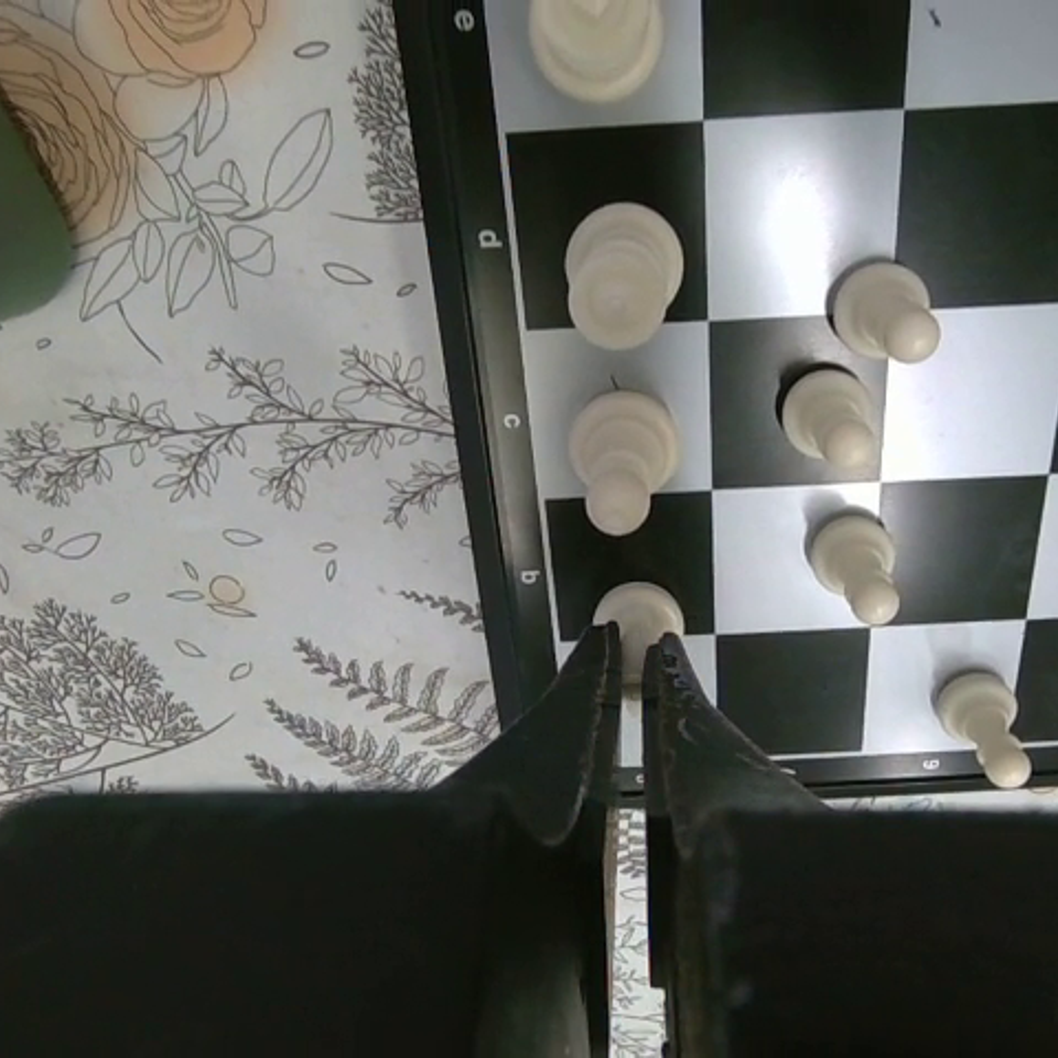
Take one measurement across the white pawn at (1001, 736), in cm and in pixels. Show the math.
Real size ~ 2.3 cm
Endpoints: (953, 681), (1031, 771)
Size in pixels = sqrt((1031 - 953)**2 + (771 - 681)**2) = 119 px
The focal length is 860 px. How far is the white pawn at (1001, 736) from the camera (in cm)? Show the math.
Depth = focal length * real size / size in pixels = 860 * 2.3 / 119 = 16.6 cm
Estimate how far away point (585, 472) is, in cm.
15.1
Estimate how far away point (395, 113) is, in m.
0.150
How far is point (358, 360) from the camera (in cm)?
16.8
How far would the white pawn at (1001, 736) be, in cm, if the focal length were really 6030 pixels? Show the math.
Depth = focal length * real size / size in pixels = 6030 * 2.3 / 119 = 116.5 cm
